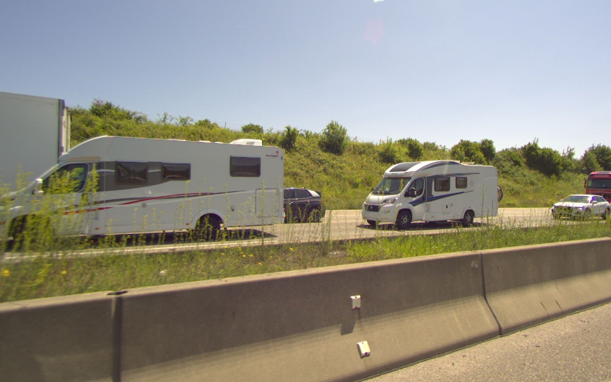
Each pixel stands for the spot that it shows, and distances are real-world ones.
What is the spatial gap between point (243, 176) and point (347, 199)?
59.2ft

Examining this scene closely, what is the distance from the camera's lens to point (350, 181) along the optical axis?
33.6 m

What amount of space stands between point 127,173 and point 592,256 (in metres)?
9.83

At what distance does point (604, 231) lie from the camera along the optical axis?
6118 mm

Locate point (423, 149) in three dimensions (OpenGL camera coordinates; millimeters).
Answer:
(15630, 5309, -46095)

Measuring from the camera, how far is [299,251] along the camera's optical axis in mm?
3935

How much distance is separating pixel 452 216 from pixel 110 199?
12.9 metres

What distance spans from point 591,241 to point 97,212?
10.1 m

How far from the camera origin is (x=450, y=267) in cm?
362

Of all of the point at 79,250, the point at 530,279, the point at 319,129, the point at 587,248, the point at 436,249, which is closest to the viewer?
the point at 436,249

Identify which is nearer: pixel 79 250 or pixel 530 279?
pixel 530 279

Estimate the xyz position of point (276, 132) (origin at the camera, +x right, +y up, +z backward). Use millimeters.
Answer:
(-3028, 5806, -36306)

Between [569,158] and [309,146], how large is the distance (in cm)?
5598

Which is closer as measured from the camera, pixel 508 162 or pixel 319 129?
pixel 319 129

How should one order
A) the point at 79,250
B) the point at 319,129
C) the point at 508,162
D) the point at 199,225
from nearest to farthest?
the point at 199,225 < the point at 79,250 < the point at 319,129 < the point at 508,162

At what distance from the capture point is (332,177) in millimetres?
32852

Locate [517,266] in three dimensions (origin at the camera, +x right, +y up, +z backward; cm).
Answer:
(258, -88, -423)

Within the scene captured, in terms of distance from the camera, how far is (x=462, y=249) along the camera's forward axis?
413cm

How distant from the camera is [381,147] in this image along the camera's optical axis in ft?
132

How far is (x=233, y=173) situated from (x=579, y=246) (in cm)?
827

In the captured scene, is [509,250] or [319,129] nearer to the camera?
[509,250]

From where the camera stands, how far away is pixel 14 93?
415 inches

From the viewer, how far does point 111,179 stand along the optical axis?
8.93m
